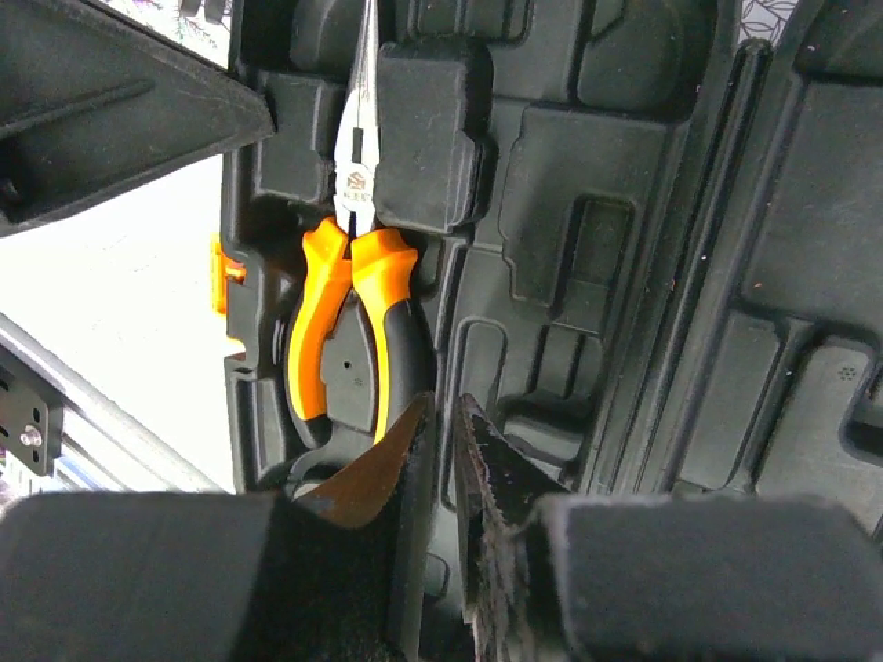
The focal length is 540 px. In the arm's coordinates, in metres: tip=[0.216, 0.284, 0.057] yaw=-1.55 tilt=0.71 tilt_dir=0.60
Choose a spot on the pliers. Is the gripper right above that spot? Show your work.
Pliers: at (366, 258)
Where the gripper would land: (487, 367)
Error right in the image ~ -0.035 m
Error up in the image ~ 0.036 m
Image right, in the arm's axes = (cos(yaw), sin(yaw)) = (cos(-1.55), sin(-1.55)) = (0.021, -1.000)
Image up, in the arm's axes = (-sin(yaw), cos(yaw)) = (1.000, 0.021)
Move = error right * image right + error up * image up = -0.035 * (0.021, -1.000) + 0.036 * (1.000, 0.021) = (0.035, 0.036) m
New position = tip + move = (0.216, 0.284) + (0.035, 0.036) = (0.251, 0.320) m
Length of the move = sqrt(0.035**2 + 0.036**2) = 0.050 m
Lined up (within 0.02 m)? 0.050 >= 0.02, so no
